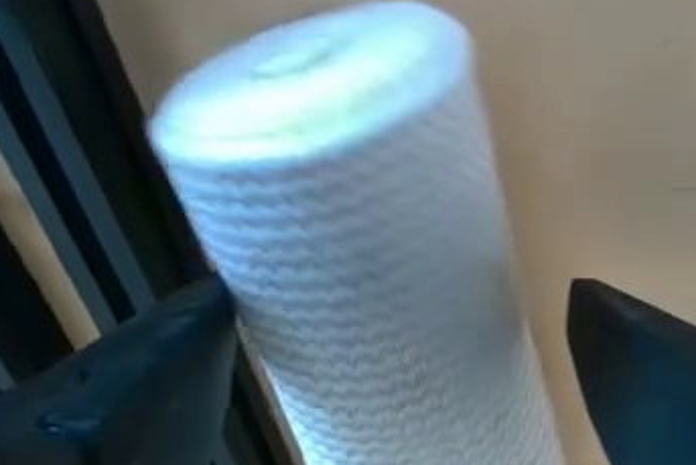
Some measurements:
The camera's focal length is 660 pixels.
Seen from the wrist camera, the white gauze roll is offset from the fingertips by 0.9 cm to the left.
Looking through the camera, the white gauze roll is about 8.5 cm away.
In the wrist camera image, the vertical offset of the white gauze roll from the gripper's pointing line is 1.8 cm up.
